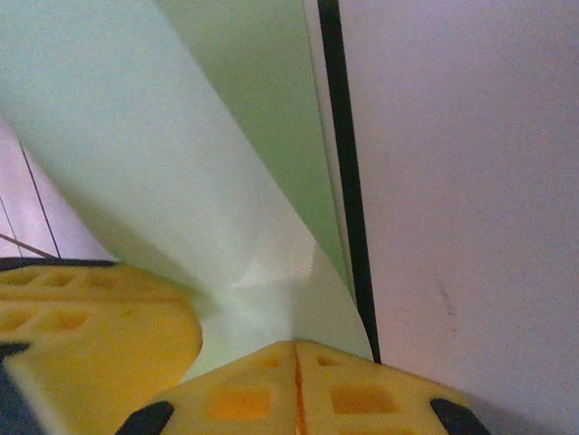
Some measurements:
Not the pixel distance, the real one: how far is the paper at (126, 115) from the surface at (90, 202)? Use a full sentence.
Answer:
Taking depth into account, the paper at (126, 115) and the surface at (90, 202) are 5.5 cm apart.
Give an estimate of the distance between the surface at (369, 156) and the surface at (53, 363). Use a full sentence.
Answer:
The surface at (369, 156) and the surface at (53, 363) sit about 7.2 cm from each other.
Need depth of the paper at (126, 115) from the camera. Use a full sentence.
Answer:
Measured from the camera, the paper at (126, 115) is 10.7 cm away.
